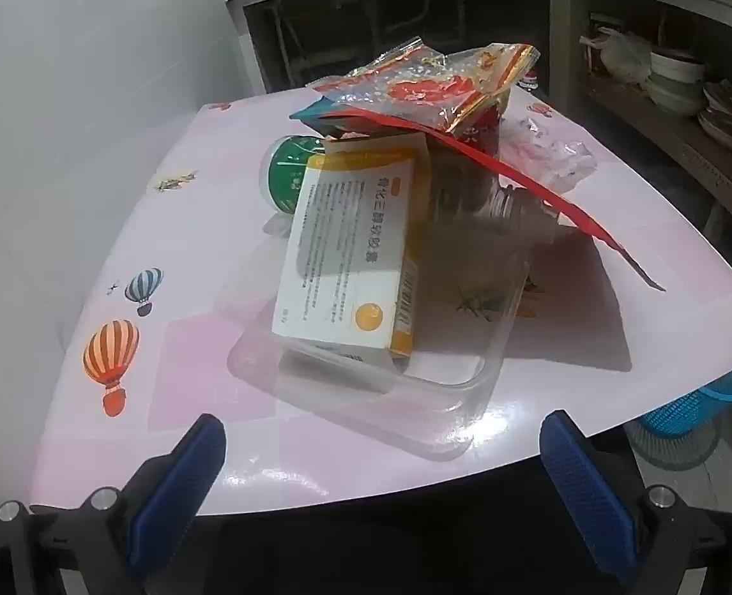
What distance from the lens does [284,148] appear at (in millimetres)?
302

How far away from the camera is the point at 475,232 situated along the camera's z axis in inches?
10.26

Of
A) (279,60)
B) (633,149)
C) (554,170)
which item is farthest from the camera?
(279,60)

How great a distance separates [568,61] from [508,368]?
46.02 inches

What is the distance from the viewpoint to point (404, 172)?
210mm

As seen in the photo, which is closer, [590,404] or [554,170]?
[590,404]

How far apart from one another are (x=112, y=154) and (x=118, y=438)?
41.2 centimetres

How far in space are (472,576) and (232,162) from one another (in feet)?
1.63

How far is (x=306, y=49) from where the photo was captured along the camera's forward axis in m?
1.47

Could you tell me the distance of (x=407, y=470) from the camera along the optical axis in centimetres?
18.0

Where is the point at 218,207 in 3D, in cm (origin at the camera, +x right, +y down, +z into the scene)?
(-15.8, -9.6, 38.9)

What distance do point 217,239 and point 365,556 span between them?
29.2 cm

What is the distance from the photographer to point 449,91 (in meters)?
0.26

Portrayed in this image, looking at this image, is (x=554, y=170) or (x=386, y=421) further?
(x=554, y=170)

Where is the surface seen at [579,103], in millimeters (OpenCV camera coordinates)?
(672, -628, 1006)

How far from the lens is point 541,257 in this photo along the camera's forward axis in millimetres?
263

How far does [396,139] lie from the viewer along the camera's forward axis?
8.56 inches

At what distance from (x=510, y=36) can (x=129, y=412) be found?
69.58 inches

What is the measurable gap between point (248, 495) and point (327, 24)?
1.76 meters

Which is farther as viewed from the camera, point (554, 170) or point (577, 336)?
point (554, 170)

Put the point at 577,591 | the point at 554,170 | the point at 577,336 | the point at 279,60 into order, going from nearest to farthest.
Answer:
the point at 577,591 < the point at 577,336 < the point at 554,170 < the point at 279,60

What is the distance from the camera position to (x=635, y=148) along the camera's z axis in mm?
1093

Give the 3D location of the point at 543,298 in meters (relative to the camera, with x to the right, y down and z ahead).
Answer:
(0.115, 0.000, 0.238)
